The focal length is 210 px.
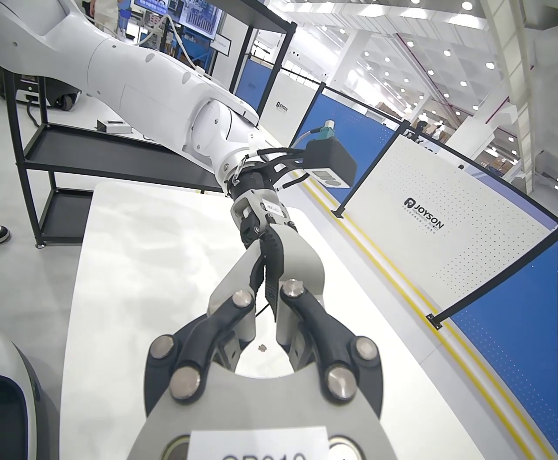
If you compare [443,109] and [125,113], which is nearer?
[125,113]

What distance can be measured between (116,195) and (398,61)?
6.53m

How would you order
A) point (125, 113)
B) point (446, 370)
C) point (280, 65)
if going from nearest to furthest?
point (125, 113), point (280, 65), point (446, 370)

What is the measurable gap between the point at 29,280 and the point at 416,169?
1.99m

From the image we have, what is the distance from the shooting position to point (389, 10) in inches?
145.97

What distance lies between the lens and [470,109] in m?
4.19

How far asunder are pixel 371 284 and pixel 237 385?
1.81 m

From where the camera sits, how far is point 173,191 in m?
0.51

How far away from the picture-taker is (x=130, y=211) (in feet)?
1.35

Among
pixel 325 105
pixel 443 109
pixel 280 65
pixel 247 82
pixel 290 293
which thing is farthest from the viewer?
pixel 443 109

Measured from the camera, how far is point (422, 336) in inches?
59.98

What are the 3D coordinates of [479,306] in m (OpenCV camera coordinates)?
(1.507, 0.524, 1.406)

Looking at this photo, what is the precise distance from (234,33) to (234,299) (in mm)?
3976

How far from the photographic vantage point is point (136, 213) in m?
0.41

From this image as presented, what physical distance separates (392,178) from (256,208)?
1.53 metres

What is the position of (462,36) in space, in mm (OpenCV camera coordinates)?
(3558, -3587, 3292)

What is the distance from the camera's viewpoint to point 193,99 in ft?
0.87

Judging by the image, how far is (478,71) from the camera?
3806 millimetres

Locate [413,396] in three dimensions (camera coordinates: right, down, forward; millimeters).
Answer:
(265, 297, 368)

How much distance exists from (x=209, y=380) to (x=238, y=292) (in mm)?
32

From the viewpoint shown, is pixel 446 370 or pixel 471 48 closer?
pixel 446 370

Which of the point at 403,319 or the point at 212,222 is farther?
the point at 403,319

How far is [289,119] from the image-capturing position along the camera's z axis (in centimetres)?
262.7
